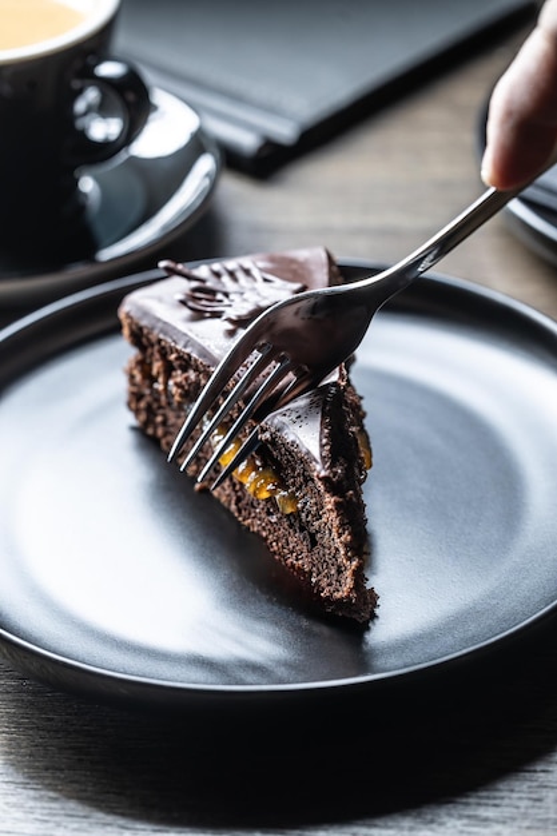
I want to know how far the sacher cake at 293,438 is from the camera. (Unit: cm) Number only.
53.5
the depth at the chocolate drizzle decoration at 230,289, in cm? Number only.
58.3
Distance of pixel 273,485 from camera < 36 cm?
no
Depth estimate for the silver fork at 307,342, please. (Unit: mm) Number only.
541
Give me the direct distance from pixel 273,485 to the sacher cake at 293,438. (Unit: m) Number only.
0.024
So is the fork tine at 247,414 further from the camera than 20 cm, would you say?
yes
